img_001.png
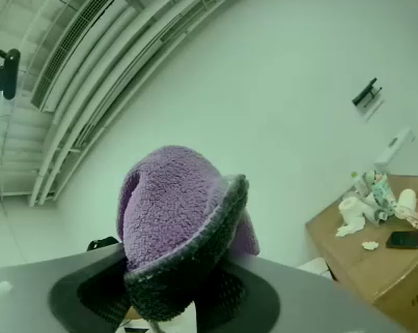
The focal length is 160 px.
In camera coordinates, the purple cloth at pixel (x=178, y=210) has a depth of 8.2 cm.
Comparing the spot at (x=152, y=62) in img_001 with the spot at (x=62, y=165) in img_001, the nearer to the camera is the spot at (x=152, y=62) in img_001.
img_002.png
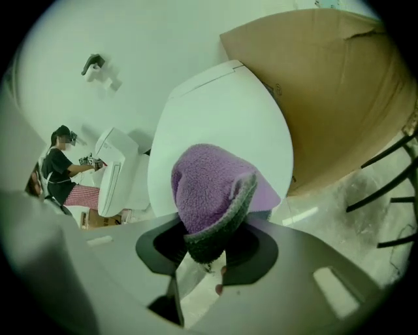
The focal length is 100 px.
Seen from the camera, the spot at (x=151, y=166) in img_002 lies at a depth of 27.2 cm.
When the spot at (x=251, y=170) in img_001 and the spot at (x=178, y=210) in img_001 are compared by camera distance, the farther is the spot at (x=251, y=170) in img_001.
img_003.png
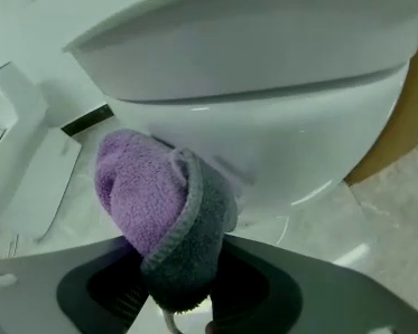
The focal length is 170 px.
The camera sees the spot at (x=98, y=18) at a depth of 50.5 cm.
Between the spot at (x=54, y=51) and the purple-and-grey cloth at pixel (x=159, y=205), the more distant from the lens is the spot at (x=54, y=51).
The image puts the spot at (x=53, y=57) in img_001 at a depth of 73.1 cm.
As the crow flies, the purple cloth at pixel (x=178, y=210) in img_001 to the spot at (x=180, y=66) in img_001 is 166.0 cm.
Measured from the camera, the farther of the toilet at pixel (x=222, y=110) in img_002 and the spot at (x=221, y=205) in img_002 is the toilet at pixel (x=222, y=110) in img_002.
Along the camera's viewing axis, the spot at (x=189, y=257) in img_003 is 6.7 cm out.
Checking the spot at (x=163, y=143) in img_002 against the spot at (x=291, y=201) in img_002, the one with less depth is the spot at (x=163, y=143) in img_002.
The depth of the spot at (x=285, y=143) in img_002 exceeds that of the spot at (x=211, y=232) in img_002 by 7.1 cm.
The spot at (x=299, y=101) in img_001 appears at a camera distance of 111.1 cm.
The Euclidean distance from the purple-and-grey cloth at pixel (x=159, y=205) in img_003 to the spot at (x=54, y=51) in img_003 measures 107.5 cm.
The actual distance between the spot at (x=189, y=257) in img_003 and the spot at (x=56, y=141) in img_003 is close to 102.4 cm.
